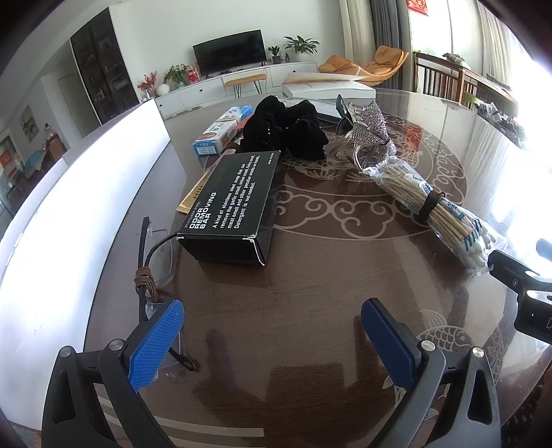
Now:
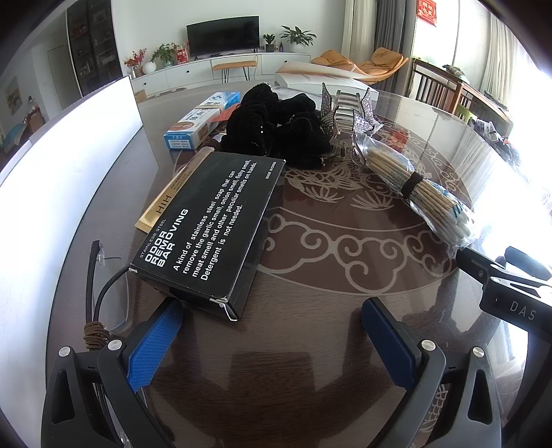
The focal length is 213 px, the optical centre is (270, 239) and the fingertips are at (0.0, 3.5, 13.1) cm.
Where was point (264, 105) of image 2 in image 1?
[271, 113]
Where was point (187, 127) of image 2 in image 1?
[212, 136]
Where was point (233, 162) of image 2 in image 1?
[244, 158]
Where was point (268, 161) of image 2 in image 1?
[270, 152]
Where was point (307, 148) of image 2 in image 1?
[308, 143]
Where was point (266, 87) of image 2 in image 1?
[273, 98]
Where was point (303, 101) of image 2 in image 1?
[305, 106]
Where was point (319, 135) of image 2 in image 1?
[317, 131]
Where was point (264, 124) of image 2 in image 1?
[272, 128]
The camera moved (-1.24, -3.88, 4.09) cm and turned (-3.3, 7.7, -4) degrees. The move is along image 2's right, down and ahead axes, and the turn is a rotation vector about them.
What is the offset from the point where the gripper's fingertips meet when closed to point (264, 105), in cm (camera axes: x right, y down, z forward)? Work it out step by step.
In image 1: (271, 113)
Lens distortion: too large to triangulate
Depth by eye ≈ 17.4 cm
Right of the camera ≈ -0.6 cm
Down from the camera ≈ -12.7 cm
Offset = (right, down, depth) - fingertips = (-0.6, -12.7, 17.4) - (0.0, 3.5, 13.1) = (-0.6, -16.2, 4.3) cm
Between the fingers? no
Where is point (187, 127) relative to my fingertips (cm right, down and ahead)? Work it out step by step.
In image 1: (212, 136)
Lens distortion: too large to triangulate
Depth by eye ≈ 20.3 cm
Right of the camera ≈ -9.4 cm
Down from the camera ≈ -12.6 cm
Offset = (right, down, depth) - fingertips = (-9.4, -12.6, 20.3) - (0.0, 3.5, 13.1) = (-9.4, -16.1, 7.2) cm
Between the fingers? no
